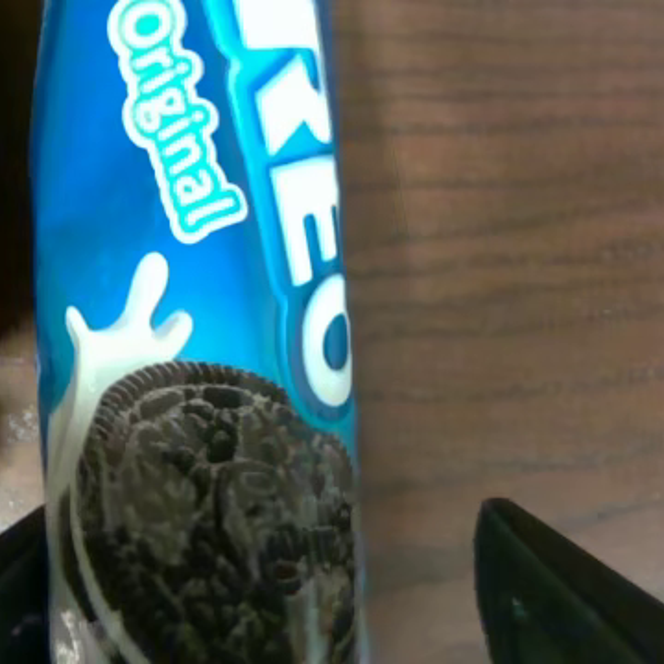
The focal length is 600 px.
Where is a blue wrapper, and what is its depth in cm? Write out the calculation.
Location: (196, 403)
Opposite edges: (40, 337), (347, 325)
Span in the image = sqrt((347 - 40)^2 + (337 - 325)^2) = 307 px
Physical span ≈ 3.7 cm
Distance from the camera = focal length * physical span / span in the image = 600 * 3.7 / 307 = 7.2 cm
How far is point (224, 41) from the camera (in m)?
0.073
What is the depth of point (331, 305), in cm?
7.3
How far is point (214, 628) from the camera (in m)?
0.063
